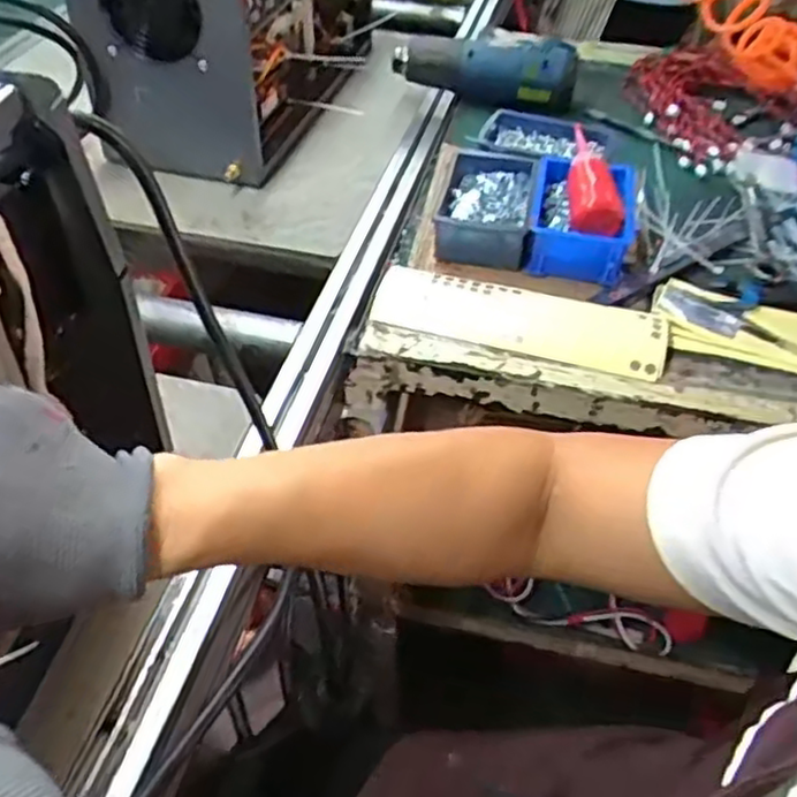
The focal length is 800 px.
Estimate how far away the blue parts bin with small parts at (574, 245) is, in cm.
81.9
